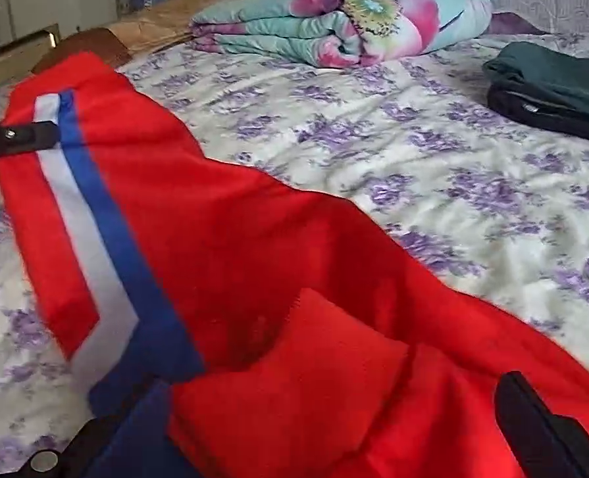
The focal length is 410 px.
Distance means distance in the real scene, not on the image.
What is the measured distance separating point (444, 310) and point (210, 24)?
73.2 centimetres

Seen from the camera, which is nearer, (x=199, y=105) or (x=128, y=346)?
(x=128, y=346)

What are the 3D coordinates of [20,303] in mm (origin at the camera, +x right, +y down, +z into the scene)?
(-178, 38, 216)

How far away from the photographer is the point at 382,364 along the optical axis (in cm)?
13.5

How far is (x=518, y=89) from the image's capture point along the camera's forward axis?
0.384m

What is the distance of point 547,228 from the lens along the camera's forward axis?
237mm

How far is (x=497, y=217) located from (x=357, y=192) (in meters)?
0.102

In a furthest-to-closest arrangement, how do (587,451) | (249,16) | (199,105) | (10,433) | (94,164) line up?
(249,16)
(199,105)
(94,164)
(10,433)
(587,451)

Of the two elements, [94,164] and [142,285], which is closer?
[142,285]

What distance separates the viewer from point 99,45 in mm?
676

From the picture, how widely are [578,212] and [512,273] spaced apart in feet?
0.324

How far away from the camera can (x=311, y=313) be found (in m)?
0.152

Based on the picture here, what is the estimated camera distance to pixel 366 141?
35.5 cm

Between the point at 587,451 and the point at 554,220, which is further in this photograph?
the point at 554,220

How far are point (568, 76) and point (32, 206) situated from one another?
0.545m

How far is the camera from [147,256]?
8.38 inches

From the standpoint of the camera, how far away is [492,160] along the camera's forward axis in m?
0.316

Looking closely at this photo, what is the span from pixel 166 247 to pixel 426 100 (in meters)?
0.351

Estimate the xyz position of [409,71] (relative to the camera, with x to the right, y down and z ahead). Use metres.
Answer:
(0.152, -0.232, 0.509)

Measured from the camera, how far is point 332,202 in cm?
23.4

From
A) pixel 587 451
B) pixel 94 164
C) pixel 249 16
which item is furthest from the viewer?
pixel 249 16

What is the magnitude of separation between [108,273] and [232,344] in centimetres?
8.2

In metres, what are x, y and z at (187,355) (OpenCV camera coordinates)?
(-0.050, 0.052, 0.176)
